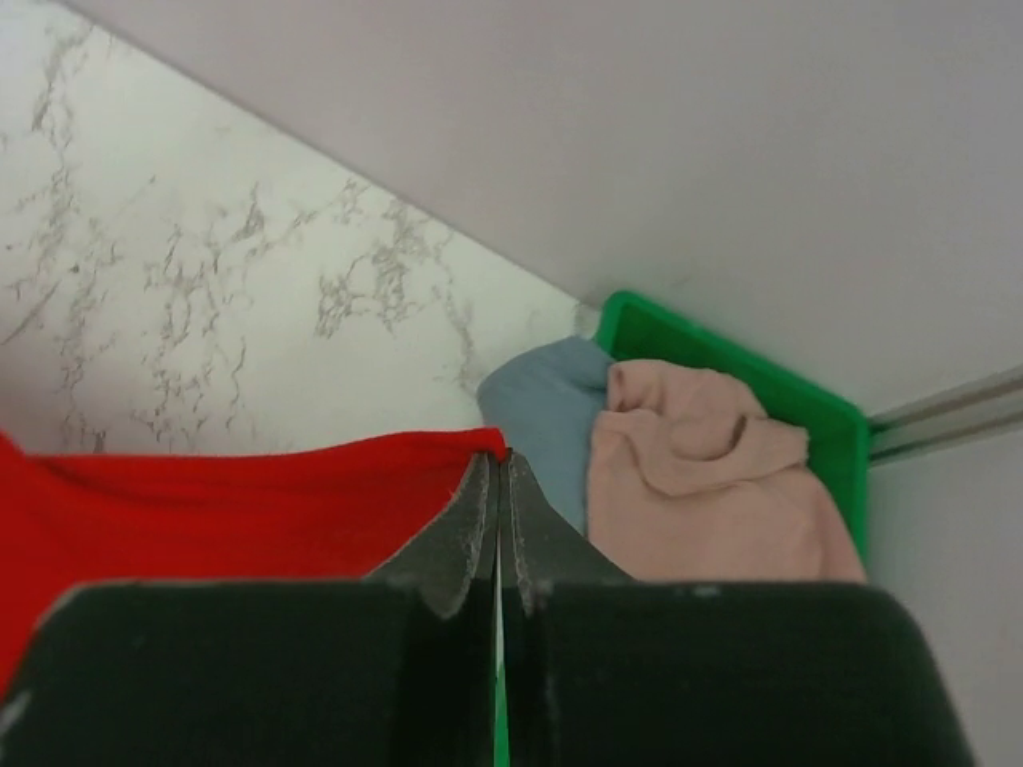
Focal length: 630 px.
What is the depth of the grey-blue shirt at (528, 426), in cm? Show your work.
True size ≈ 6.6 cm
Endpoints: (483, 420), (591, 436)
Apparent size = √((591 − 483)² + (436 − 420)²) = 109 px
Depth = focal length × true size / apparent size = 630 × 6.6 / 109 = 38.1 cm
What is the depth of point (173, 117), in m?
0.448
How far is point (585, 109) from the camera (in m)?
0.375
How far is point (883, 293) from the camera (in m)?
0.410
